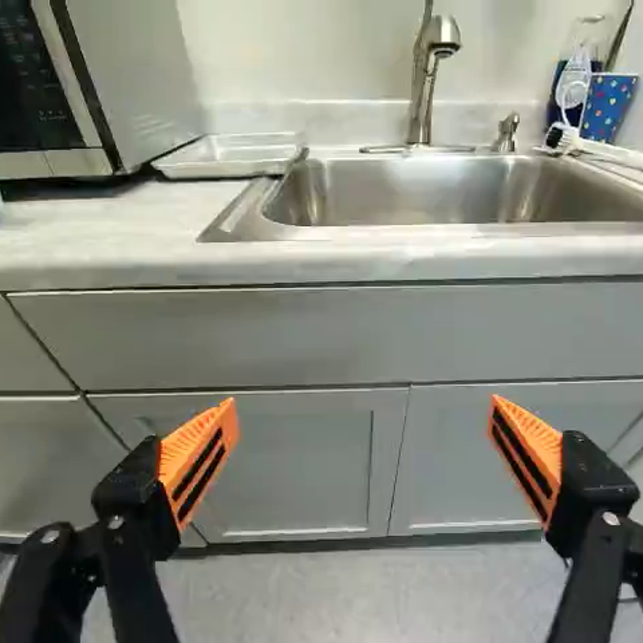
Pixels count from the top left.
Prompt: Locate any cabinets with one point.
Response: (287, 454)

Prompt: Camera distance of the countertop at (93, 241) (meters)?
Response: 0.345 metres.

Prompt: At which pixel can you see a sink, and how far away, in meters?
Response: (442, 190), 0.721 metres

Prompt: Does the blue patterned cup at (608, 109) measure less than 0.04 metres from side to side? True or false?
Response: False.

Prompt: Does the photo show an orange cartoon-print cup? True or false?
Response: False.

